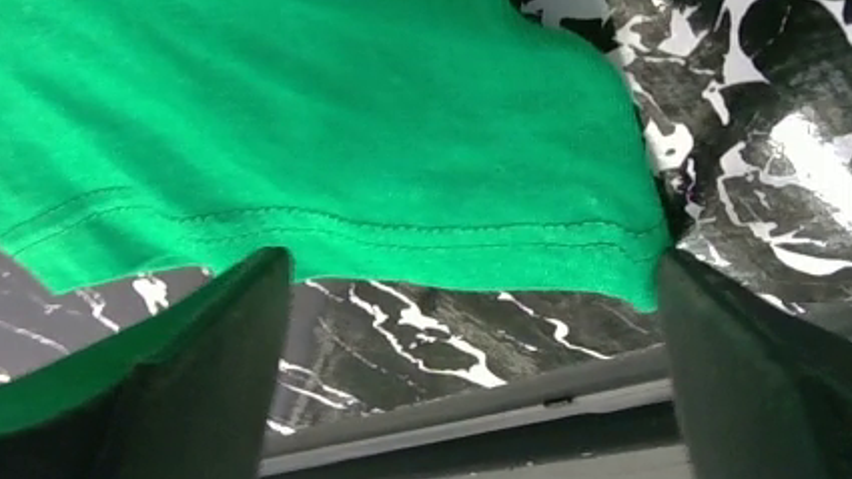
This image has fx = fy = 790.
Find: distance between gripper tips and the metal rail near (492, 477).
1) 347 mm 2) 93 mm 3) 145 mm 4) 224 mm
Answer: 3
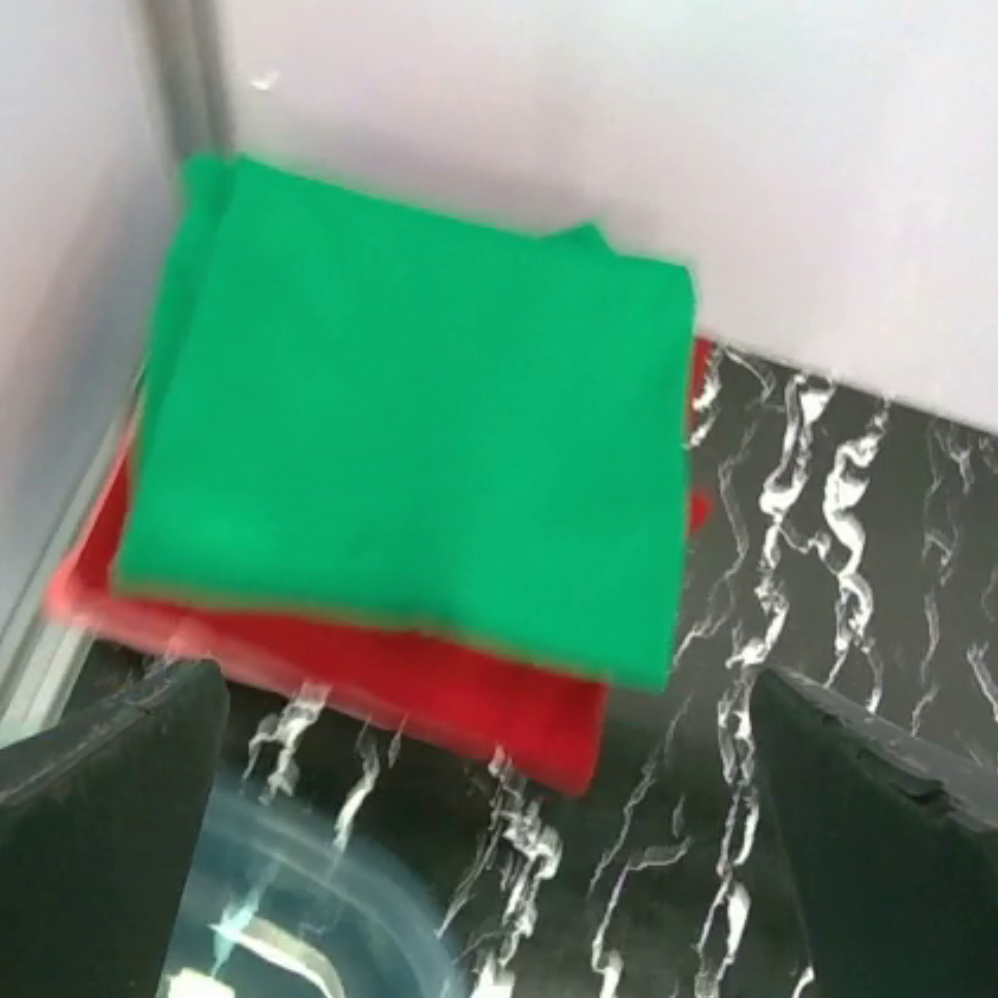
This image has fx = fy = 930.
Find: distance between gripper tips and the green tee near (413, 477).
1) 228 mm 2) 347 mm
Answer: 1
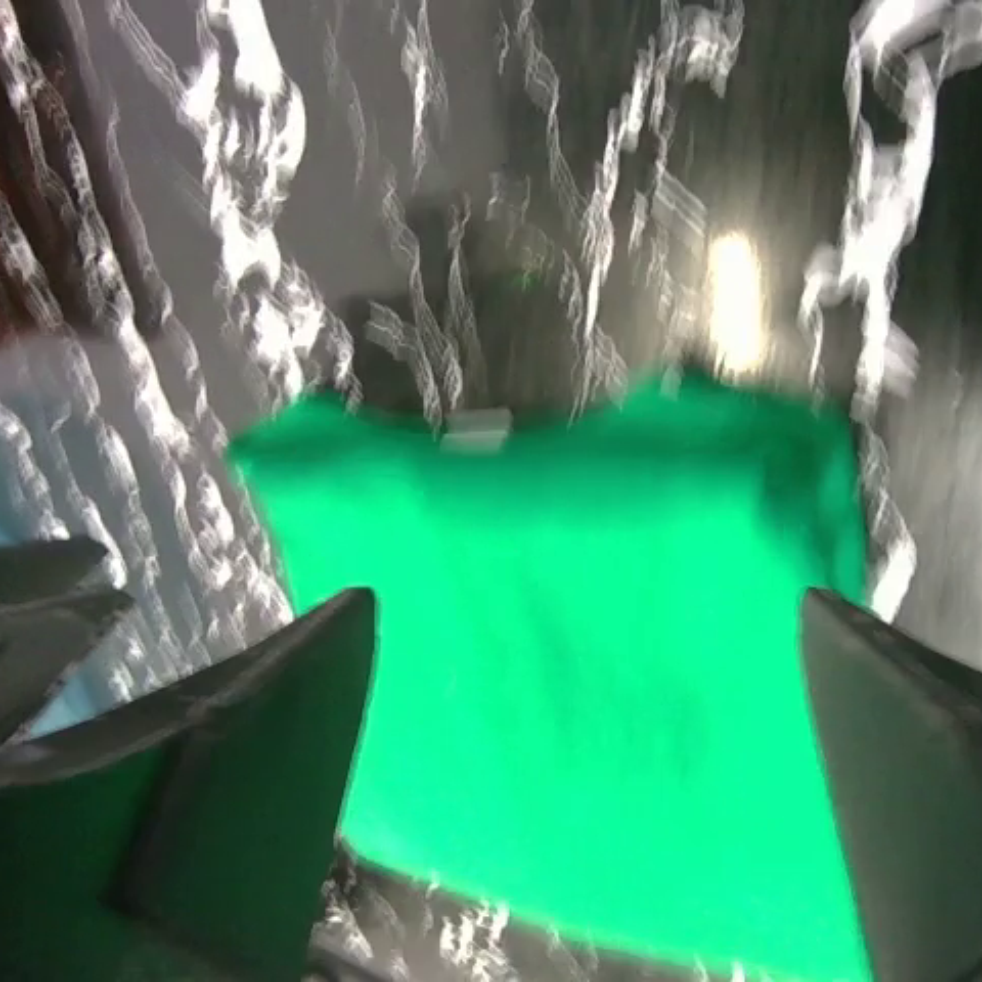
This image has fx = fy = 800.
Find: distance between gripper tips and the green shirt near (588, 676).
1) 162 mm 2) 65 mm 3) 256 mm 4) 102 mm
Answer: 4
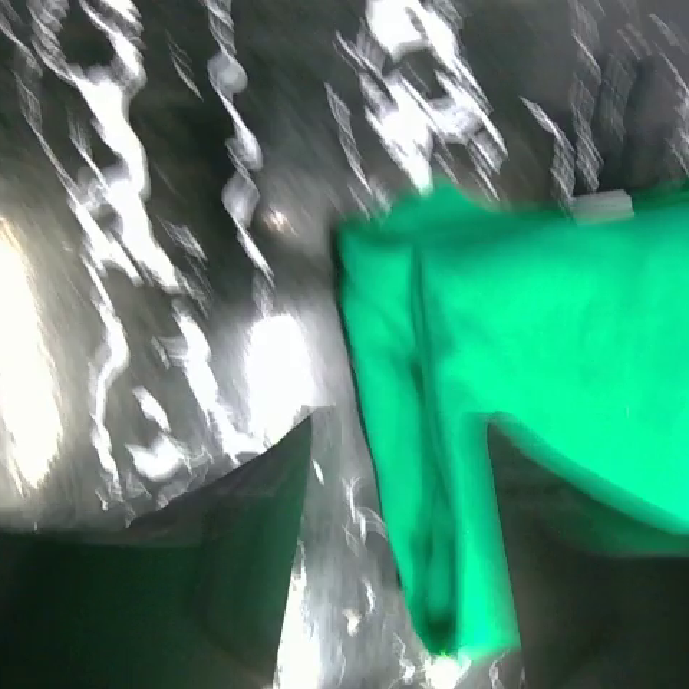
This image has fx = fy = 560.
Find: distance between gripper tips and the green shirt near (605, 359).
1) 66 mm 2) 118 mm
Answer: 2
